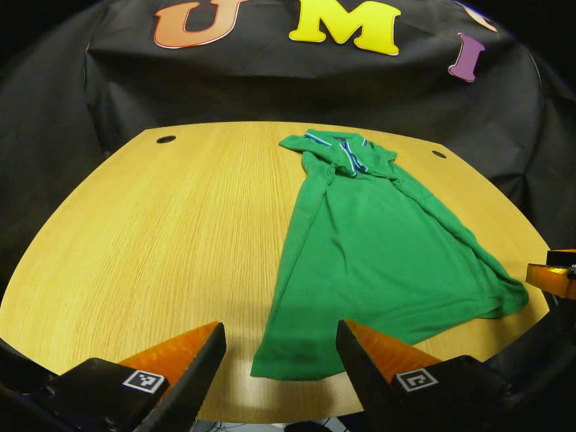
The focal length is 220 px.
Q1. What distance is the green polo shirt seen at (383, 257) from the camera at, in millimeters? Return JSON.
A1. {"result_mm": 193}

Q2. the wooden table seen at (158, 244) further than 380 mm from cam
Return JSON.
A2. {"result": false}

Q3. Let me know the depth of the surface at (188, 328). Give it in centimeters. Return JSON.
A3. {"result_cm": 13.1}

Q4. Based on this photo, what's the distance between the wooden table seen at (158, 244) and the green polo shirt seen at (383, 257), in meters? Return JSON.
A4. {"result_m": 0.232}

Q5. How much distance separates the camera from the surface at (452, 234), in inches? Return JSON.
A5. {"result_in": 8.7}

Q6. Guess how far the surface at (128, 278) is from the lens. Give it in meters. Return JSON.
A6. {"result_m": 0.153}

